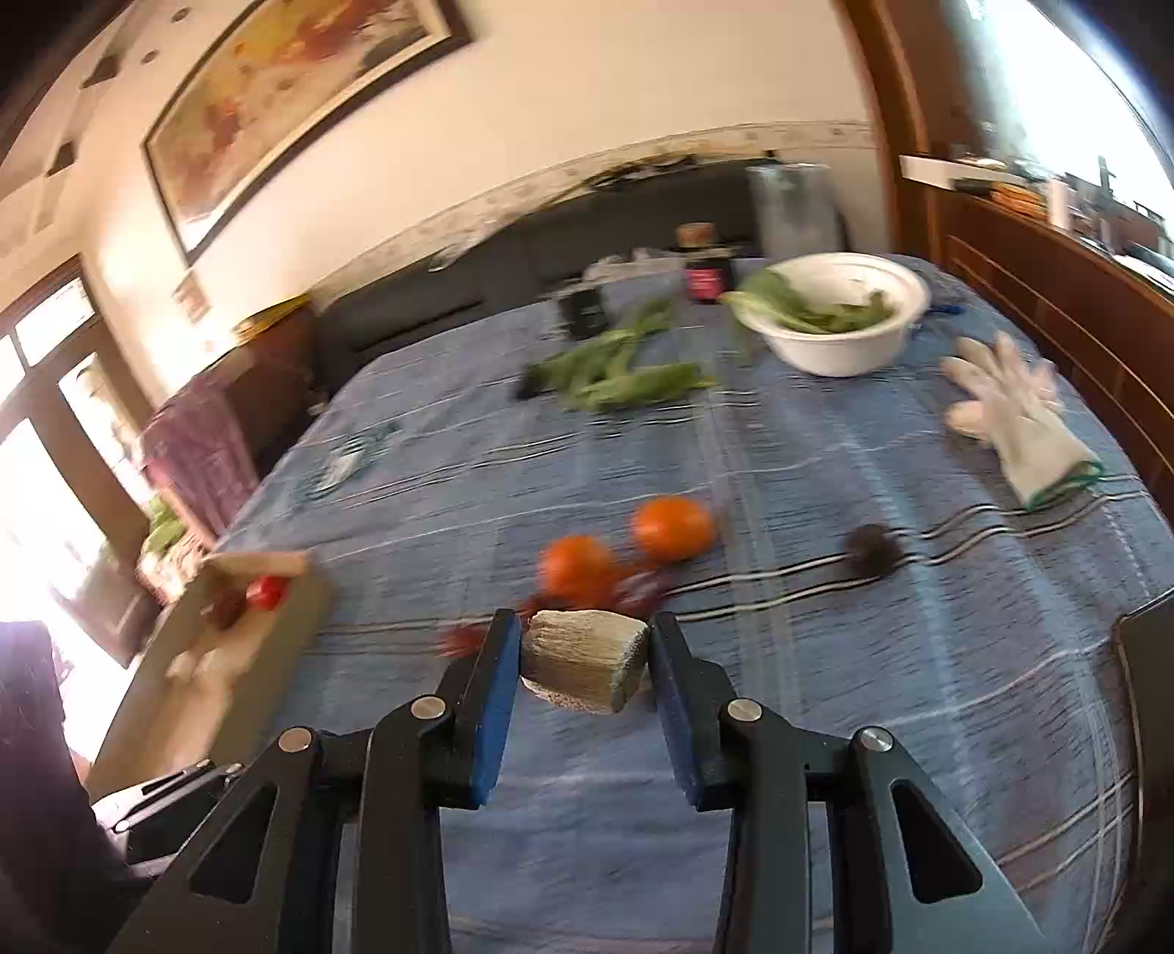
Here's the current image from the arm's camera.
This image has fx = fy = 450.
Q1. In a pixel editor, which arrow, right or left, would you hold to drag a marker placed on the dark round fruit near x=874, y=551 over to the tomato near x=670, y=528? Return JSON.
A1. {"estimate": "left"}

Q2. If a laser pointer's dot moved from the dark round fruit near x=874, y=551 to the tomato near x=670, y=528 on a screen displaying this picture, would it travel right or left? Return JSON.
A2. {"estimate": "left"}

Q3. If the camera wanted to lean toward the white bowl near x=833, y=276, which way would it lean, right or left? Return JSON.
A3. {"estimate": "right"}

